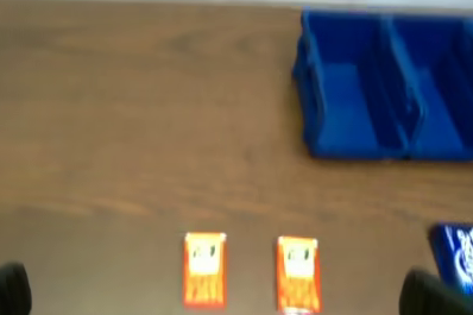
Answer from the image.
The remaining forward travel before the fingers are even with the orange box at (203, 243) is twenty centimetres.
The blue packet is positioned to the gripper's right.
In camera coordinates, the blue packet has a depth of thirty-three centimetres.
